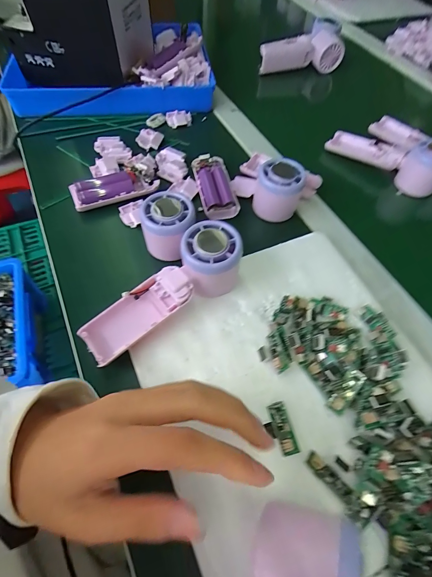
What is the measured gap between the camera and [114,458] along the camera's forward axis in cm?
15.2

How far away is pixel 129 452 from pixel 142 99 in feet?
1.579

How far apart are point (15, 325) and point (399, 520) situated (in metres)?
0.595

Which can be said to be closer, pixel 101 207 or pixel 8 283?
pixel 101 207

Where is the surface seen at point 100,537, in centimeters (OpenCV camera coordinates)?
(-5.9, 12.7, 15.5)

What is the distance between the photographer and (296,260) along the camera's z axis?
33.6cm

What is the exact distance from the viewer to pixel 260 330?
29.2cm

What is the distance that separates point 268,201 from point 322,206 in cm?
7.4

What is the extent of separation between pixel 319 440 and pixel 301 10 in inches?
43.29

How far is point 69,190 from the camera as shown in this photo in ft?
1.201

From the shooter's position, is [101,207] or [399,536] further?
[101,207]

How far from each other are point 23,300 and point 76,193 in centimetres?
34.0

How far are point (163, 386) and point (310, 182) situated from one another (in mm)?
330

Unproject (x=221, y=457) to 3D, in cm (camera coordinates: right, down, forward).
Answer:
(0.3, 8.5, 15.4)

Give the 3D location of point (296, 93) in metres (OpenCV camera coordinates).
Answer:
(0.167, -0.404, 0.629)

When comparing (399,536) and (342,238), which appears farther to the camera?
(342,238)

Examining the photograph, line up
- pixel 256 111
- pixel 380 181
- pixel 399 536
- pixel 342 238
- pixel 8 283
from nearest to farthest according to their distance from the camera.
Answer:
pixel 399 536 → pixel 342 238 → pixel 380 181 → pixel 8 283 → pixel 256 111

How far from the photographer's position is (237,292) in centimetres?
31.0

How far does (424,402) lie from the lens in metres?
0.261

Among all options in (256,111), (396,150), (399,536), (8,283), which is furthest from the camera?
(256,111)

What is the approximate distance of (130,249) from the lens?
411 millimetres

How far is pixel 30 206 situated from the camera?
49.08 inches

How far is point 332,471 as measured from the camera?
0.746 ft
